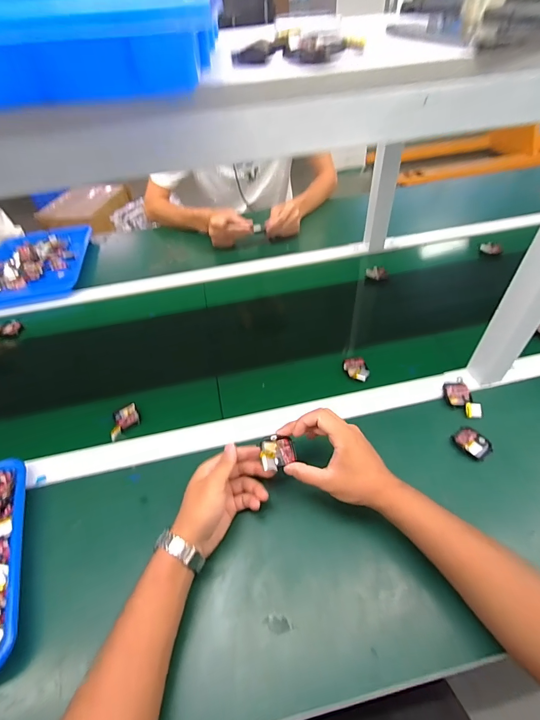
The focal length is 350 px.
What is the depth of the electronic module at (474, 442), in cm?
49.7
